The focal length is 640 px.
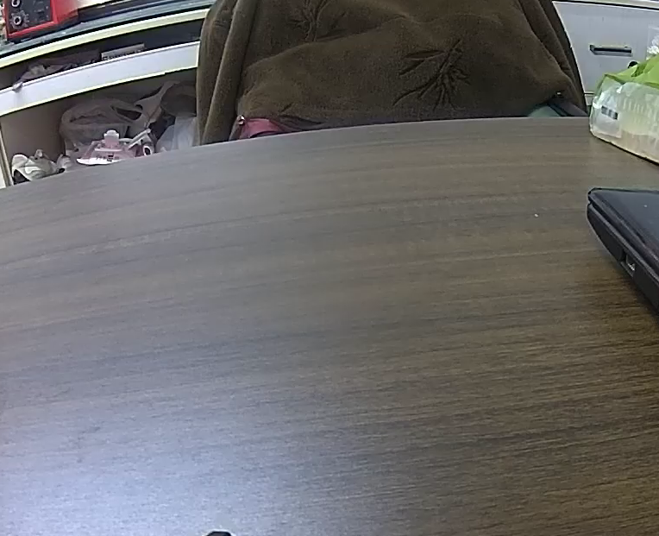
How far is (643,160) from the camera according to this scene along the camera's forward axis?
1.367 ft

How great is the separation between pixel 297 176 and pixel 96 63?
50.37 inches

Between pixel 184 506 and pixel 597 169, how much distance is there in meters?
0.340

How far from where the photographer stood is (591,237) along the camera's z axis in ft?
1.010

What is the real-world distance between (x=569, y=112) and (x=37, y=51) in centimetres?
122.2

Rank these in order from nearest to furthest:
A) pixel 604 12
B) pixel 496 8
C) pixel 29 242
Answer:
pixel 29 242 → pixel 496 8 → pixel 604 12

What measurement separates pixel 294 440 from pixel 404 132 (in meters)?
0.349

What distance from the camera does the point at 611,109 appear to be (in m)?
0.440

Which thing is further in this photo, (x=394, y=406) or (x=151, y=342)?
(x=151, y=342)

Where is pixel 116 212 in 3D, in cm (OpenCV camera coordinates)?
(-14.0, -4.0, 41.0)

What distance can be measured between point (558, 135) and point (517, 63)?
629 millimetres

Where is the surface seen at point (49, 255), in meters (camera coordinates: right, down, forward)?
(-0.169, -0.014, 0.366)

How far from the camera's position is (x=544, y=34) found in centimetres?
110.8

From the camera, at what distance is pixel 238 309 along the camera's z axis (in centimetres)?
27.7

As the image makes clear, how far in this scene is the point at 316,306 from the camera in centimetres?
27.1

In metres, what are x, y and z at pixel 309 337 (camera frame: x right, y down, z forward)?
(-0.008, 0.026, 0.251)

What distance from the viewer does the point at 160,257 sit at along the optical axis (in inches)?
13.22

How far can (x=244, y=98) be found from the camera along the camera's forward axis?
43.06 inches

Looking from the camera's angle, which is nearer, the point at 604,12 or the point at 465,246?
the point at 465,246

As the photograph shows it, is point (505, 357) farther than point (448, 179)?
No

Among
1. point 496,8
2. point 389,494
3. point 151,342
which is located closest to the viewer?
point 389,494

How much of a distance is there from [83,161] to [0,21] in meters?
0.596

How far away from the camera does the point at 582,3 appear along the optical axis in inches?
55.45
